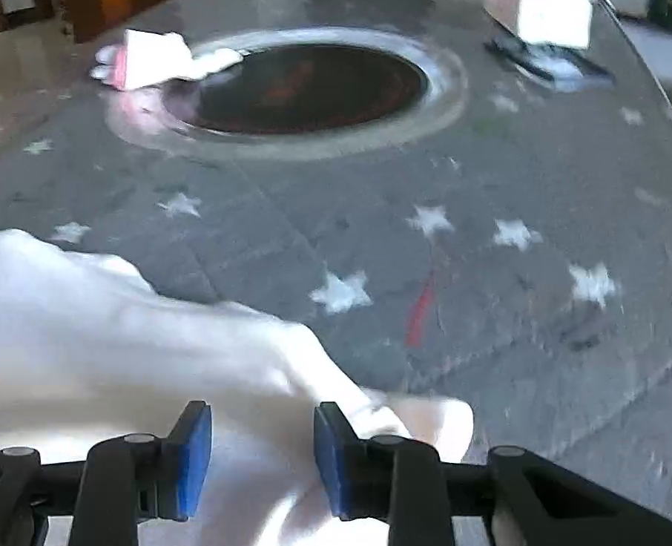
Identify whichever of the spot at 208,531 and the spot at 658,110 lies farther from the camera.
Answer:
The spot at 658,110
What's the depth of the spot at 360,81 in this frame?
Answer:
18.1 inches
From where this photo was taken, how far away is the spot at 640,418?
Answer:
7.6 inches
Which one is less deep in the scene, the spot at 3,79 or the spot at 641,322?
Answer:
The spot at 641,322
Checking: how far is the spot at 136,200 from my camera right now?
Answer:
12.7 inches
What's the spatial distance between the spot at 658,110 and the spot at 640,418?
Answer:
13.6 inches
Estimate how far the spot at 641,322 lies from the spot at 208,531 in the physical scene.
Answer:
8.3 inches
